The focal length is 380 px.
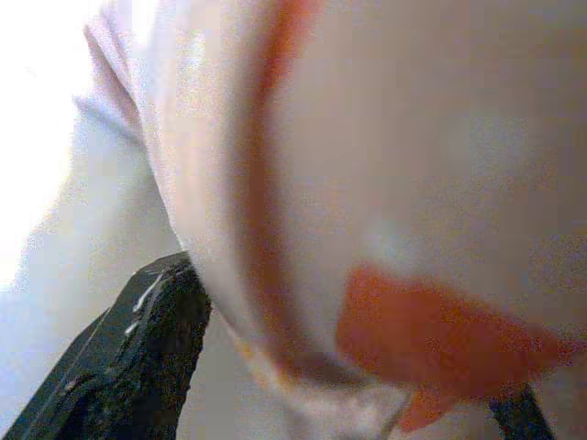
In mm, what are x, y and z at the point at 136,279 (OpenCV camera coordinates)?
(-30, 10, 71)

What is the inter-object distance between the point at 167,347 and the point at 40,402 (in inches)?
0.86

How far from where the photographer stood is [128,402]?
63 millimetres

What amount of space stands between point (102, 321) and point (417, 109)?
2.33 inches

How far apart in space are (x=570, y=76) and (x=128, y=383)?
0.077 m

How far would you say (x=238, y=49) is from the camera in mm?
51

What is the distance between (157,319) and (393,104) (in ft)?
0.186

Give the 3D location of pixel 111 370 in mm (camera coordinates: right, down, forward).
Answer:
(-30, 24, 62)

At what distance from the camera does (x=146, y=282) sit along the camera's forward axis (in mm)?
72

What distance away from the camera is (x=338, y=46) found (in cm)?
4.6

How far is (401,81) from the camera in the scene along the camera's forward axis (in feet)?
0.149

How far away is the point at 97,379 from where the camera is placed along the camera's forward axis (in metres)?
0.061

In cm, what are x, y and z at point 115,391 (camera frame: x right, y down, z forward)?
(-2.9, 2.7, 6.1)

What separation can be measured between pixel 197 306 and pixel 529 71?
76mm

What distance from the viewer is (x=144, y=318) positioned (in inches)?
2.71

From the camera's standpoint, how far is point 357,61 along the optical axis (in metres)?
0.046

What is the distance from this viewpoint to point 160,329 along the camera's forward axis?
73mm
